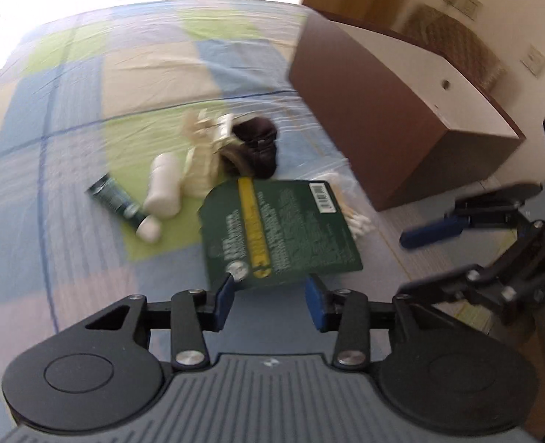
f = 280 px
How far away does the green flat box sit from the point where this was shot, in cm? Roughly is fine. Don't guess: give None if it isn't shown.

About 18 centimeters

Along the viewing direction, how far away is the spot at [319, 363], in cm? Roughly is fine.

About 6 centimeters

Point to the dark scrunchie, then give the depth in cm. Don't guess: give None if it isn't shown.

[258, 147], 24 centimeters

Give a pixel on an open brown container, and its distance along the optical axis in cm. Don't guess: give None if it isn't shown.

[387, 125], 22 centimeters

